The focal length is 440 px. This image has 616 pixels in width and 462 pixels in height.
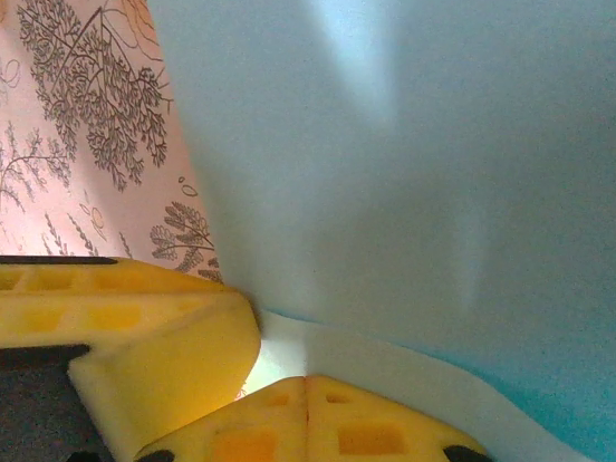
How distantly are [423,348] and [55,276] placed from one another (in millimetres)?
78

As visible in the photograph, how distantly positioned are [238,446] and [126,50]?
0.090 meters

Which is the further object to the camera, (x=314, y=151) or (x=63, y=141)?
(x=63, y=141)

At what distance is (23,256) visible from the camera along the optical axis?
101mm

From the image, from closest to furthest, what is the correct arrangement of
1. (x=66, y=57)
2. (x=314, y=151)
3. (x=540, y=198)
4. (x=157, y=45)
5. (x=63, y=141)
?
(x=540, y=198), (x=314, y=151), (x=157, y=45), (x=66, y=57), (x=63, y=141)

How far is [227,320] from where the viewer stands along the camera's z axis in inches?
3.46

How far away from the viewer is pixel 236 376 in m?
0.090

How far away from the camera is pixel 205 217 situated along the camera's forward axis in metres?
0.101

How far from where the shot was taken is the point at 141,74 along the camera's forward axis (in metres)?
0.101

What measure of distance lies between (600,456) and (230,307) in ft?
0.211

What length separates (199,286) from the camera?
98mm

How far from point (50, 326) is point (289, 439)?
0.046m

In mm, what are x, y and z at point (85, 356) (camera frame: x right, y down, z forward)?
(-34, 19, 65)

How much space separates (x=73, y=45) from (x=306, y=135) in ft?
0.291

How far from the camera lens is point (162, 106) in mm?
99

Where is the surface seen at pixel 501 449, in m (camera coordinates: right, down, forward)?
(0.029, 0.033, 0.065)

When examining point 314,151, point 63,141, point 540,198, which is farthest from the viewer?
point 63,141

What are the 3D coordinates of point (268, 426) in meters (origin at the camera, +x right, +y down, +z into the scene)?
(-0.006, 0.032, 0.070)

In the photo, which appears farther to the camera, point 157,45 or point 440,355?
point 157,45

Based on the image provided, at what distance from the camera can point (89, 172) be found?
139mm

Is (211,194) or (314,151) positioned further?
(211,194)

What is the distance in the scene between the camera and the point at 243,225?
90 millimetres
